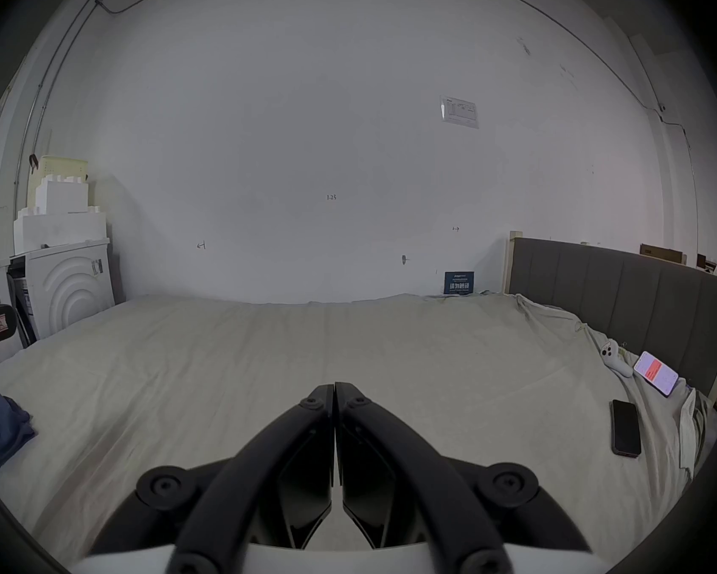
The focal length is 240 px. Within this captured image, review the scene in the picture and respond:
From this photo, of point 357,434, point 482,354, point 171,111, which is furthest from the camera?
point 171,111

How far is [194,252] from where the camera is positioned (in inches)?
38.50

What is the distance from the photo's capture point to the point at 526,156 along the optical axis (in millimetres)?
1065

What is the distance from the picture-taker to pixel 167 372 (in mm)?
409

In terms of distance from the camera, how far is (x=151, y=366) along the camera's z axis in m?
0.414

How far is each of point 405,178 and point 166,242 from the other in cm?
121.8

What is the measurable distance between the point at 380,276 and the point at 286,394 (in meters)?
0.777

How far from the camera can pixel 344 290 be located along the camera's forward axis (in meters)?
1.108

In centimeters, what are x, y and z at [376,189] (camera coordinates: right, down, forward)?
(8.6, -43.6, 102.6)

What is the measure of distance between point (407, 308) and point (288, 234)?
23.49 inches

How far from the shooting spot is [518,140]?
1041 millimetres

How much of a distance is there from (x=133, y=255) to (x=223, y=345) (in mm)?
985

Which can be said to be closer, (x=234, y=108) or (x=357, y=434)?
(x=357, y=434)

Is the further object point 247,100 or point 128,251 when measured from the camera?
point 128,251

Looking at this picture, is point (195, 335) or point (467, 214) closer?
point (195, 335)

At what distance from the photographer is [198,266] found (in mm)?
995

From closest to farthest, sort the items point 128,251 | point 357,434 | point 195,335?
point 357,434, point 195,335, point 128,251

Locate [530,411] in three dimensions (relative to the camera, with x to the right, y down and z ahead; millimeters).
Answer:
(327, 233, 343)

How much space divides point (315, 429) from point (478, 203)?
1288mm

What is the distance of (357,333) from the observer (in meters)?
0.711

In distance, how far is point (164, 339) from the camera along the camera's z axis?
556mm

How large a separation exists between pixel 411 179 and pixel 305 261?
62.3 centimetres

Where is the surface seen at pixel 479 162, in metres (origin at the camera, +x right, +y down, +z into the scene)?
(0.636, -0.629, 1.049)
